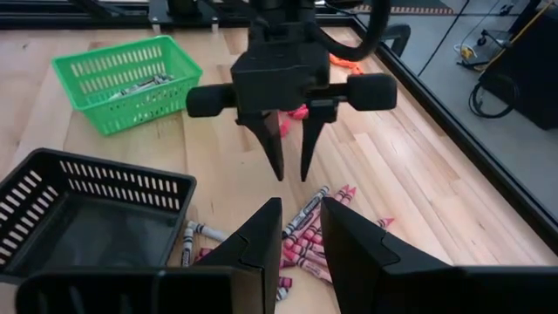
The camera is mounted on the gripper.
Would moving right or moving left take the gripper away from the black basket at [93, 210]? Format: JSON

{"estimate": "right"}

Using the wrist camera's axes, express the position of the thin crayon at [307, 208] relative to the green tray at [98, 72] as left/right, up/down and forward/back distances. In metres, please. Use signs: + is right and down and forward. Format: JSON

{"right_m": 0.280, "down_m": 0.173, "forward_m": -0.073}

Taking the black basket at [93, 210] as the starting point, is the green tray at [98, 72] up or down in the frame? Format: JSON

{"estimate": "up"}

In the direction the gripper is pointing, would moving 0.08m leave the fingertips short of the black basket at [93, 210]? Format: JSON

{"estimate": true}

